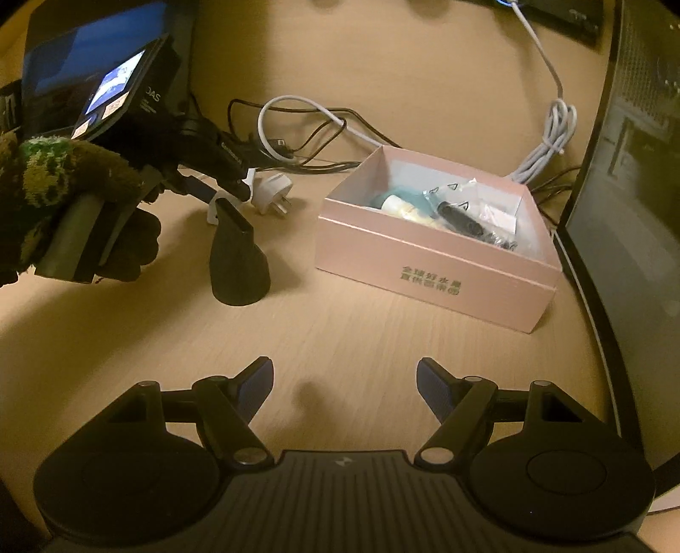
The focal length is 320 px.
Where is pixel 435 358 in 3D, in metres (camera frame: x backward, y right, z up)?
(-0.221, 0.066, -0.052)

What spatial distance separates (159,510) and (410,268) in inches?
9.23

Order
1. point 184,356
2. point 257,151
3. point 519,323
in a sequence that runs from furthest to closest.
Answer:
point 257,151 → point 519,323 → point 184,356

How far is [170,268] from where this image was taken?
0.268 metres

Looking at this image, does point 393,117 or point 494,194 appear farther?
point 393,117

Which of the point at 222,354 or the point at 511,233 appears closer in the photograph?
the point at 222,354

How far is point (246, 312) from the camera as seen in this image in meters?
0.239

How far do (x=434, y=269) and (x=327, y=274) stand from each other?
0.094 m

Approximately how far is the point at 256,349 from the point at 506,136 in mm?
431

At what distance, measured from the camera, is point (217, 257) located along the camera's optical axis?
228mm

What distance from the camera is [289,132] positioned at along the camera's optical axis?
0.483m

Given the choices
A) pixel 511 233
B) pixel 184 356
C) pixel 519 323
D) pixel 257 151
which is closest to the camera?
pixel 184 356

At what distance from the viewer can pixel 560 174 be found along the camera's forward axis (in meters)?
0.360

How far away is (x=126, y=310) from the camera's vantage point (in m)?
0.223

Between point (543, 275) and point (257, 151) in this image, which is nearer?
point (543, 275)

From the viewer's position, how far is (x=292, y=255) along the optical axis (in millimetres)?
297

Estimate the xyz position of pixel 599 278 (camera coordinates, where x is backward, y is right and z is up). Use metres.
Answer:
(-0.239, 0.252, 0.008)

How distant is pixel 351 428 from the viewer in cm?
17.7

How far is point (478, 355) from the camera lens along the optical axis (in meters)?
0.225

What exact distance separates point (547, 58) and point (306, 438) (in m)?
0.445

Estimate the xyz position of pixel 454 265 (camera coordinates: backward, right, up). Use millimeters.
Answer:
(-233, 85, 16)

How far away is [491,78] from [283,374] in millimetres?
446

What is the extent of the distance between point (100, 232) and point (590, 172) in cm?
49.3
